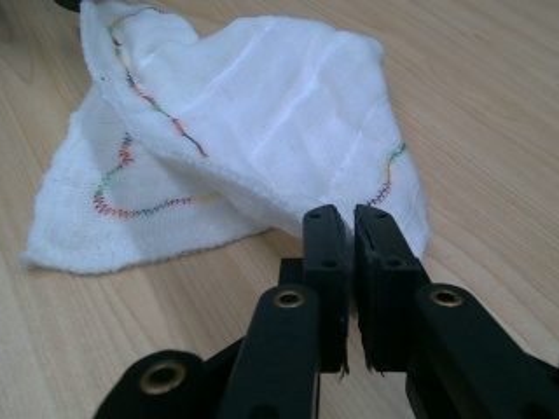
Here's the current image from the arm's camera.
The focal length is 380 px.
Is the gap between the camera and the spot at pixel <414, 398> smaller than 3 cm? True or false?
false
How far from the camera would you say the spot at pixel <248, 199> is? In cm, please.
15.2 cm
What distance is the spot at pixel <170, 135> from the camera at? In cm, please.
19.0 cm
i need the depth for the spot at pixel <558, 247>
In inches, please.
6.8 in
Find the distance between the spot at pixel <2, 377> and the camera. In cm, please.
14.0 cm
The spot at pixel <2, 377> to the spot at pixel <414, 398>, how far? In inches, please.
5.6 in
